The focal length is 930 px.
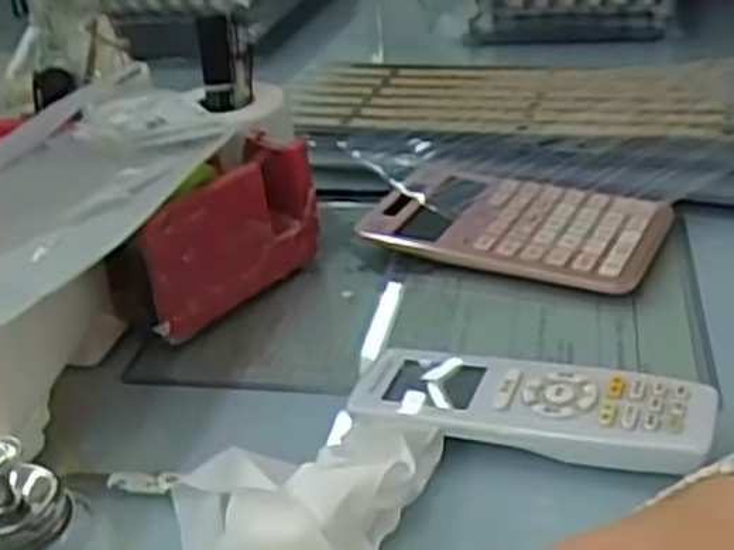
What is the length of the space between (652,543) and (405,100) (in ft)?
1.887

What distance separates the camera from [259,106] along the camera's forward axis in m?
0.621

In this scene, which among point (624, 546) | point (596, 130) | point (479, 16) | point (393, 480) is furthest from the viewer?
point (479, 16)

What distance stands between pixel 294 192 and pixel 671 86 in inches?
12.37

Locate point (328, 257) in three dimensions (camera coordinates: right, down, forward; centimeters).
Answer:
(-2.5, -1.1, 60.3)

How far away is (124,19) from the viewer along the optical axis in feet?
3.569

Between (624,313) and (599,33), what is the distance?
514 millimetres

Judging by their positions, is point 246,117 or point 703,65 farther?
point 703,65

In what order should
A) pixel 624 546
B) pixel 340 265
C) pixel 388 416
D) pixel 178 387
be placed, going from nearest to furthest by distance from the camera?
1. pixel 624 546
2. pixel 388 416
3. pixel 178 387
4. pixel 340 265

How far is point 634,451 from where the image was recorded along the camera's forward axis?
15.29 inches

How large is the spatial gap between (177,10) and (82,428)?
642 millimetres

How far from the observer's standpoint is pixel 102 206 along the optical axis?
1.570ft

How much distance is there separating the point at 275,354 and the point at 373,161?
0.744 ft

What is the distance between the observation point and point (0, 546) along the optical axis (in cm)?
29.3

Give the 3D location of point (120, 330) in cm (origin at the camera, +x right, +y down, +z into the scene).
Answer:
(-14.3, 3.2, 53.5)

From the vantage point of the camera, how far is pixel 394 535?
0.384 m

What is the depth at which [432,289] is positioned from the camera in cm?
56.6

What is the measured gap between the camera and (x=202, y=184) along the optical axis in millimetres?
531

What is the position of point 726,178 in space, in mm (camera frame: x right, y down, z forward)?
(223, -60, 585)

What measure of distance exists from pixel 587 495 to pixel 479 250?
0.620 feet

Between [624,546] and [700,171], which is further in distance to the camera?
[700,171]

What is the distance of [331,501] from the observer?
0.361 m

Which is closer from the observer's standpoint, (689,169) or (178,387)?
(178,387)
